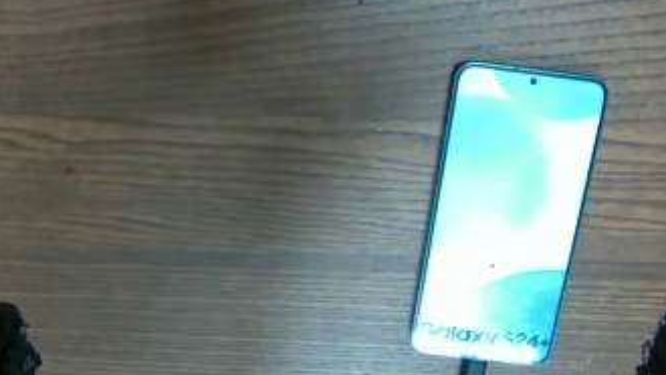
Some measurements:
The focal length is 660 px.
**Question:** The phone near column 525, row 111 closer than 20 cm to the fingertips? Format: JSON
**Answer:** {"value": false}

